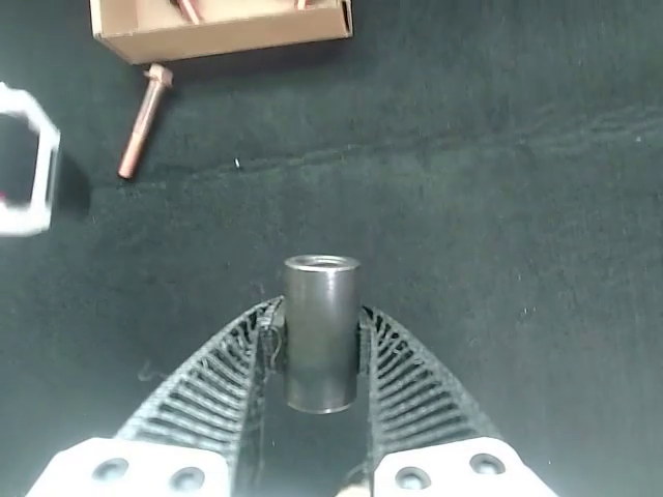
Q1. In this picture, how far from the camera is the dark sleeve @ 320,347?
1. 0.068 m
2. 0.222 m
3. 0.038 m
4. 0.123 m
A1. 4. 0.123 m

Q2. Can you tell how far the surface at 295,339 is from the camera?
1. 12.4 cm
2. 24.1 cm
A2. 1. 12.4 cm

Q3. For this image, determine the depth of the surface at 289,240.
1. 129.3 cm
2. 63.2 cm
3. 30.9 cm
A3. 3. 30.9 cm

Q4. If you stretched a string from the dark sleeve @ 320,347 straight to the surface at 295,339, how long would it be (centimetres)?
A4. 0.7 cm

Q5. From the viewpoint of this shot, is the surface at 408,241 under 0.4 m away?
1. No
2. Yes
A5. 2. Yes

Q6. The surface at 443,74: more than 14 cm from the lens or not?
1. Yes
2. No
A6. 1. Yes

